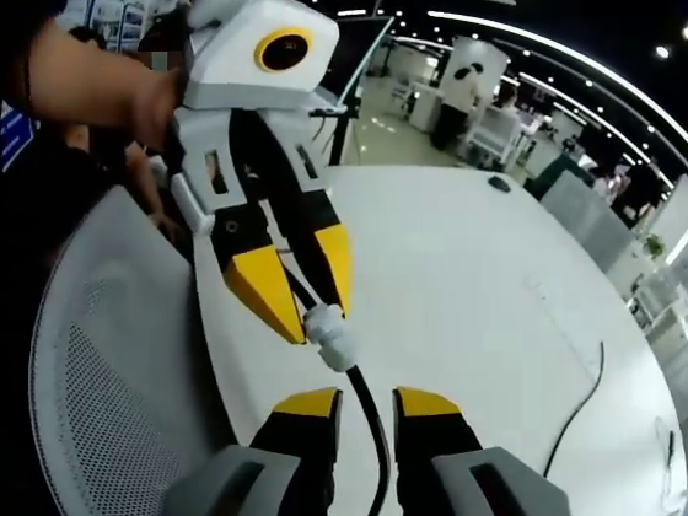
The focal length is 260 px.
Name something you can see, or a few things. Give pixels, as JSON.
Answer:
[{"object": "mesh-backed office chair", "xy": [113, 365]}]

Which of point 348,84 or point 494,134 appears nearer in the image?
point 348,84

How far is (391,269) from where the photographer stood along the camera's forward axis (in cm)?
40.7

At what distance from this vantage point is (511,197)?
2.631ft

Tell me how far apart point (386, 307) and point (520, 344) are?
9.76 inches

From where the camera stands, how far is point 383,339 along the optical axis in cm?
31.7

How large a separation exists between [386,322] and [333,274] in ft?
0.756

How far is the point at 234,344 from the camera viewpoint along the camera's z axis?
0.890 feet

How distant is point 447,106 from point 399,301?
350.2 centimetres

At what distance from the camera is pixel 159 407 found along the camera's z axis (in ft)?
0.558

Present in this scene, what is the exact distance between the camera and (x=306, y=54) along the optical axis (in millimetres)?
107

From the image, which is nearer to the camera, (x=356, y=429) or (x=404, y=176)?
(x=356, y=429)

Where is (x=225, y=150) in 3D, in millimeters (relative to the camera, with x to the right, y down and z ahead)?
(-59, -53, 111)

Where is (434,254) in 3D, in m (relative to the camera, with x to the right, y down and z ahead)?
(0.165, -0.006, 0.455)

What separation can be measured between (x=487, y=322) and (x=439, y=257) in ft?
0.486

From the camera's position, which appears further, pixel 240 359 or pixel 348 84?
pixel 348 84

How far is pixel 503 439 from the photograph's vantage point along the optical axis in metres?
0.231

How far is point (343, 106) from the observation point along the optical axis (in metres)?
0.497
